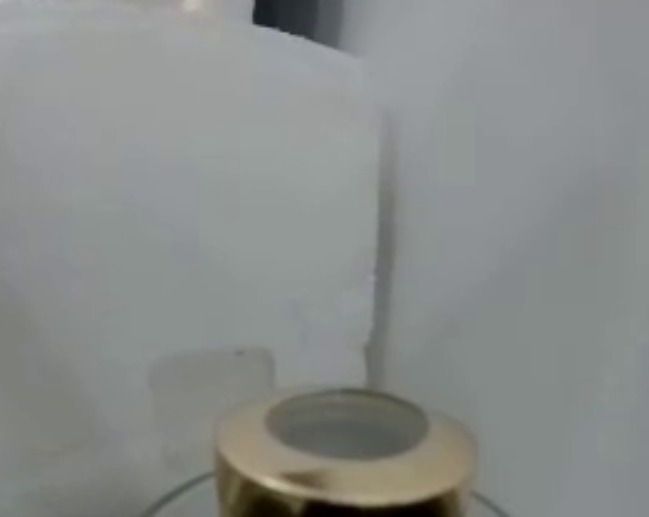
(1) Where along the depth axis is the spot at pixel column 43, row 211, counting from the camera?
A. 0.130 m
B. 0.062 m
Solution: A
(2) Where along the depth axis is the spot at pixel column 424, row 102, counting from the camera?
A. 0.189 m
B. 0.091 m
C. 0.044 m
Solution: A
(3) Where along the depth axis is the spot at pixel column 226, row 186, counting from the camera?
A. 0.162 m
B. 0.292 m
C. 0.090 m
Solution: A
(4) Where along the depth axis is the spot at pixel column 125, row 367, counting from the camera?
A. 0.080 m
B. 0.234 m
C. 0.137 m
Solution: C
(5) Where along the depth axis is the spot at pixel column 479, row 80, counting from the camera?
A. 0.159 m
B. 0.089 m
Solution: A
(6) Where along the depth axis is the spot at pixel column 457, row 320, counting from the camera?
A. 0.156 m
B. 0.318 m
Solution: A
